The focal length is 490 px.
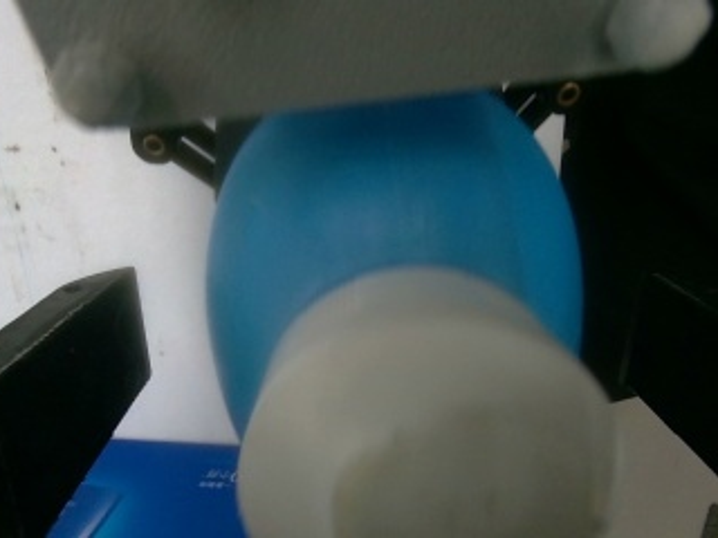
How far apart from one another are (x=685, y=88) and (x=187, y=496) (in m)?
0.39

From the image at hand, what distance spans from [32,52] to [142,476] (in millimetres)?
237

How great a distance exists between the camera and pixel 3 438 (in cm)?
5.8

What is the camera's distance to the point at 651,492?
1075mm

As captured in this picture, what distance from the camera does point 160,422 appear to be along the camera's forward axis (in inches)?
11.91

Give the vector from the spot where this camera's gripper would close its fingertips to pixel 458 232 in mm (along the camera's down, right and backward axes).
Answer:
(-13, 10, 46)

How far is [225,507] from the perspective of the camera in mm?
255

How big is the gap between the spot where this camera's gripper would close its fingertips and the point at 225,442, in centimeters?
23.5

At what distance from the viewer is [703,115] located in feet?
1.04

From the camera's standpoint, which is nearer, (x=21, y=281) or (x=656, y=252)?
(x=21, y=281)

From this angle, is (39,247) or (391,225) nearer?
(391,225)

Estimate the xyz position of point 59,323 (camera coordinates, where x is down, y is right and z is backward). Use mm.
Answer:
(8, -44, -69)

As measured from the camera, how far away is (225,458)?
291 mm

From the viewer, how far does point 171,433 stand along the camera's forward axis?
12.00 inches

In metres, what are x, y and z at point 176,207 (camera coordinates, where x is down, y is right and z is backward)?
(-0.034, -0.100, -0.260)

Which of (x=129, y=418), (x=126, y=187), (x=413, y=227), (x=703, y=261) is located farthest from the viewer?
(x=703, y=261)

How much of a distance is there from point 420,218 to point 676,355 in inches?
1.95

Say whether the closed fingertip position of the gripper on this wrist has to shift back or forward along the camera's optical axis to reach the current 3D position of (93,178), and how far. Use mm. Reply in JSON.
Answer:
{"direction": "forward", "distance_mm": 142}

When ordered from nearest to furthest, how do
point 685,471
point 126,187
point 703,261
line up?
point 126,187
point 703,261
point 685,471

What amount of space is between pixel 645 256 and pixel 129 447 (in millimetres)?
371

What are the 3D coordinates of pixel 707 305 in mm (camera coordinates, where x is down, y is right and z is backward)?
(6, 53, -76)

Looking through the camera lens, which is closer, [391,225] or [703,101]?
[391,225]

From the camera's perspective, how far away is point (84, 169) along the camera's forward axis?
25.5cm

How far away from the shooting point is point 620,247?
1.157ft

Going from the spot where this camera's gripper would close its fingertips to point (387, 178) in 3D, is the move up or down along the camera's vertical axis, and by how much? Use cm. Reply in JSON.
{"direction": "up", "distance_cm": 2.1}

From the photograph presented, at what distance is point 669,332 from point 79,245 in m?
0.28

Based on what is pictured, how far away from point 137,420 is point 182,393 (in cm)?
3.7
